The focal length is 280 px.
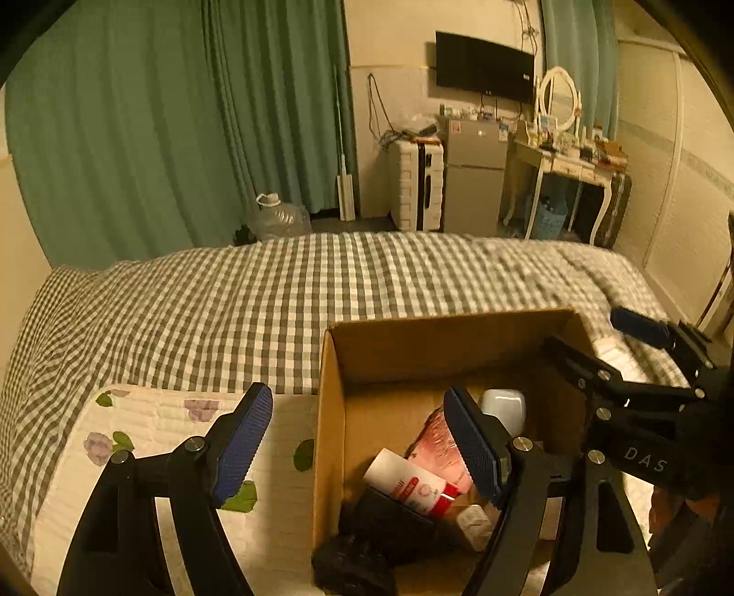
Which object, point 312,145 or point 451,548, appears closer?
point 451,548

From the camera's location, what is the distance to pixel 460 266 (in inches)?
14.92

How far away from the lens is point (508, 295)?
0.348m

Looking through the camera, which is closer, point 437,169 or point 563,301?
point 563,301

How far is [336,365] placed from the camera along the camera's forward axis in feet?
0.768

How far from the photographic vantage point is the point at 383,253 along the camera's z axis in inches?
15.82

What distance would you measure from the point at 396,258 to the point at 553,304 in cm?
24.4

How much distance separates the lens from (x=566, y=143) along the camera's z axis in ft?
4.145

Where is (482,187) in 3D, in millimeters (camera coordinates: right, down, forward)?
(796, -803, 1537)

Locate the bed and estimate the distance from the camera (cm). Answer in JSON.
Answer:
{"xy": [285, 294], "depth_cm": 35.7}

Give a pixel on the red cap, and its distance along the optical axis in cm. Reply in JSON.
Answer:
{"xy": [447, 500], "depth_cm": 18.1}

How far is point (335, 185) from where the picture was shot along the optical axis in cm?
198.4

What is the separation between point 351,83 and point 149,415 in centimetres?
203.3

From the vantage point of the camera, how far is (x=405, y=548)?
15.4cm

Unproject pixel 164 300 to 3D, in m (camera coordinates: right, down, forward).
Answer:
(-0.298, -0.021, 0.363)

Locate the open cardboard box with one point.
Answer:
[330,413]

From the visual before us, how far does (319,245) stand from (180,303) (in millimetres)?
233

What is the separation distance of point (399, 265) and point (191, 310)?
30.0 cm

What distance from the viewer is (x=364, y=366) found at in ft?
0.817

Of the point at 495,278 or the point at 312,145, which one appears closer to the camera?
the point at 495,278
